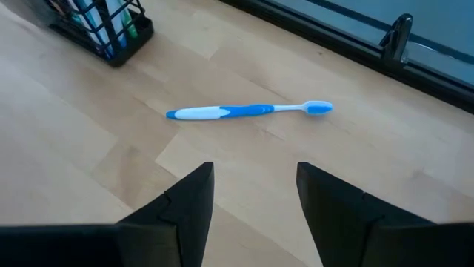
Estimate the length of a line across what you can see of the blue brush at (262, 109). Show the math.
Physical size ≈ 18.1 cm
Opposite edges: (166, 114), (332, 107)
Size in the image = √((332 - 166)² + (114 - 107)²) = 166 px
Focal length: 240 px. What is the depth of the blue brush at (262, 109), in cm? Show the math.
Depth = focal length · physical size / size in the image = 240 · 18.1 / 166 = 26.2 cm
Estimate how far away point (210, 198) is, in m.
0.094
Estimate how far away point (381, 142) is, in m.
0.257
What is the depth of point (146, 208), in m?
0.064
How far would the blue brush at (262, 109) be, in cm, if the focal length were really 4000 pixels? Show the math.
Depth = focal length · physical size / size in the image = 4000 · 18.1 / 166 = 436.1 cm
